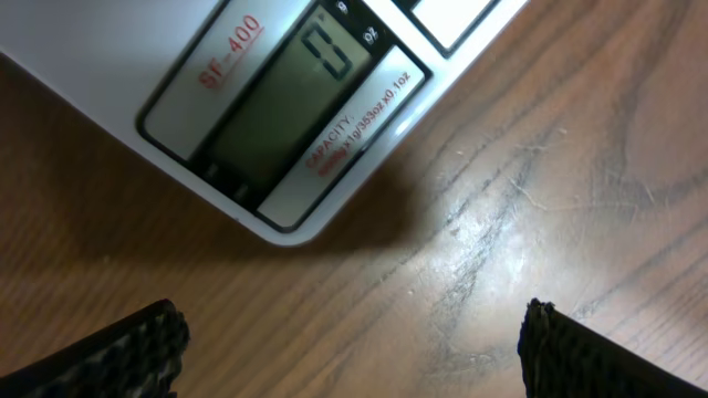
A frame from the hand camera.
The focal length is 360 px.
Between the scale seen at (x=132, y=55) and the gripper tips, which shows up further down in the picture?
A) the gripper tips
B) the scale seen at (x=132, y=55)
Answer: A
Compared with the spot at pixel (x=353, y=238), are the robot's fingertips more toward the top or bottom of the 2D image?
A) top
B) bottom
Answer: B
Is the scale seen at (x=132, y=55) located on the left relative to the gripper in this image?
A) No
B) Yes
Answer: B
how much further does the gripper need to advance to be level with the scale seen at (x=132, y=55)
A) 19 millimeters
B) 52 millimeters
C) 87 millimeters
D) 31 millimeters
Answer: D
